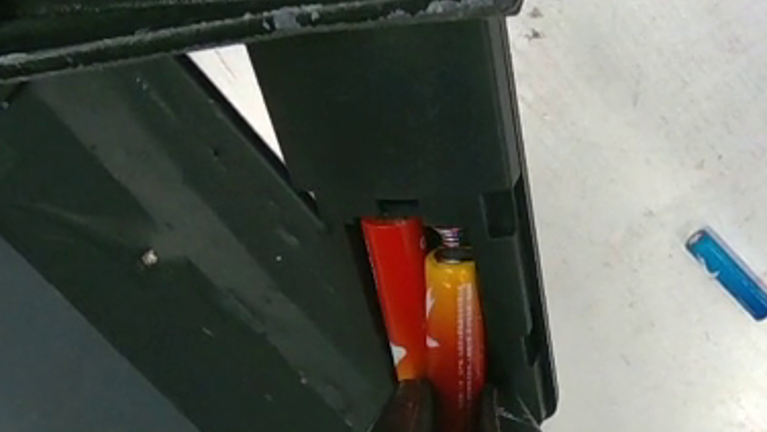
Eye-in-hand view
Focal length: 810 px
- How far does the hand need to go straight ahead to be even with the remote control @ (417,115) (cm)? Reply in plain English.
- Roughly 1.2 cm ahead of the tips.
- Current distance from fingertips to the red-orange battery @ (455,341) (cm)? Reply in plain English.
- I'd put it at 1.7 cm.
- What's the horizontal offset of the remote control @ (417,115) from the tool tip in this view (cm)? Reply in plain English.
- Probably 0.5 cm left.
